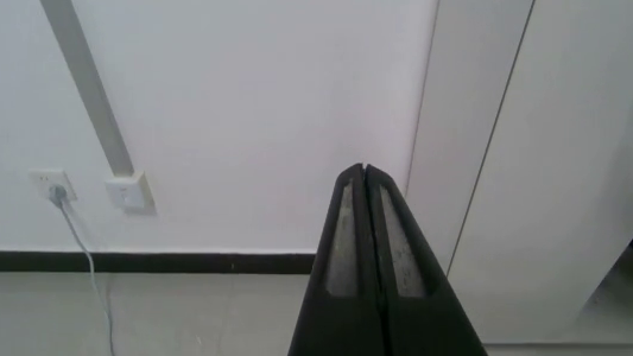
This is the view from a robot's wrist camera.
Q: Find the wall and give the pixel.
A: (251, 96)
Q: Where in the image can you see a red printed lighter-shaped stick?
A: not visible
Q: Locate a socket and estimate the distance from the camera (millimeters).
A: (52, 188), 730 mm
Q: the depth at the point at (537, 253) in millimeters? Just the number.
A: 499
